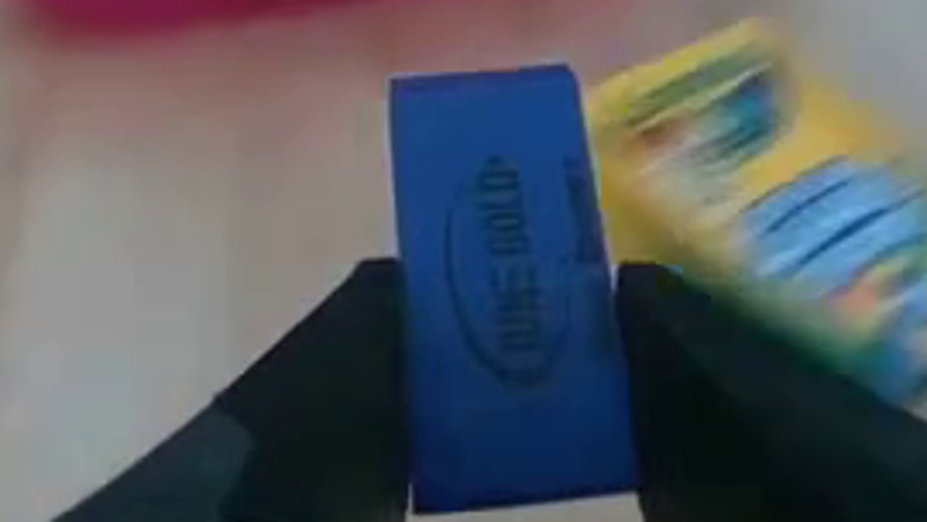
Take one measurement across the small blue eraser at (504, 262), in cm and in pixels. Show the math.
Physical span ≈ 4.6 cm
Edges: (489, 73), (525, 504)
Span in pixels = √((525 − 489)² + (504 − 73)²) = 433 px
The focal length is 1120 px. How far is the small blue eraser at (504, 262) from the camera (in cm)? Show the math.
Distance from the camera = focal length × physical span / span in pixels = 1120 × 4.6 / 433 = 11.9 cm
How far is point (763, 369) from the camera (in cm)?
8.1
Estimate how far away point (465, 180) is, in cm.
11.6
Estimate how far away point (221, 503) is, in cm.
6.2
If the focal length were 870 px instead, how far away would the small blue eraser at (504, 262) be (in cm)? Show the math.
Distance from the camera = focal length × physical span / span in pixels = 870 × 4.6 / 433 = 9.2 cm
